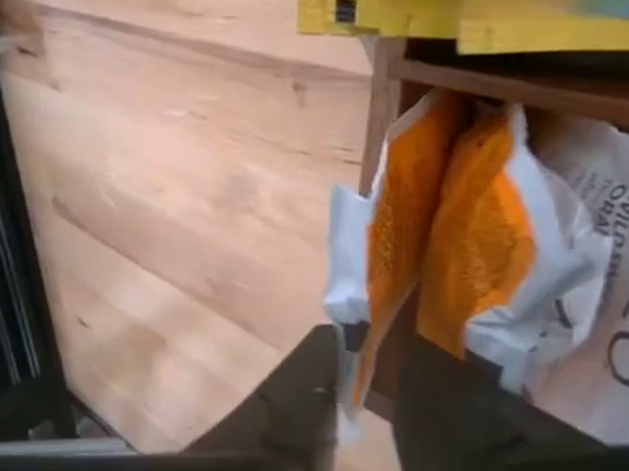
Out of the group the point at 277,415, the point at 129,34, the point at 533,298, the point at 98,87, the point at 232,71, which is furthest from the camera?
the point at 98,87

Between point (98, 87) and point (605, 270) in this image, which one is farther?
point (98, 87)

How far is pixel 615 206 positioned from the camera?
0.09 meters

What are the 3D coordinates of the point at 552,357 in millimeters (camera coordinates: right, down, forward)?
(41, 21, 88)

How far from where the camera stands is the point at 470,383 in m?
0.08

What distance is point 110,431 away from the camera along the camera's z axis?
0.45m

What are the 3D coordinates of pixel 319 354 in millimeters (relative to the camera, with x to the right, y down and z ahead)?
(1, 20, 87)

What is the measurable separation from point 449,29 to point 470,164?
0.03 m

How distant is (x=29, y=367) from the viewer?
1.560 ft

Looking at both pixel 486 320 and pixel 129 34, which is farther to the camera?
pixel 129 34

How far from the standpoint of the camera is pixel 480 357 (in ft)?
0.29

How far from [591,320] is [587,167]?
0.090ft

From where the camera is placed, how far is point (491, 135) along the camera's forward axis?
0.337 ft

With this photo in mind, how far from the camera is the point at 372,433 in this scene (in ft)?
0.78

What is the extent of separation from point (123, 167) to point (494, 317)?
0.25 meters

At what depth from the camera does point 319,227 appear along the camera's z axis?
21.6 centimetres
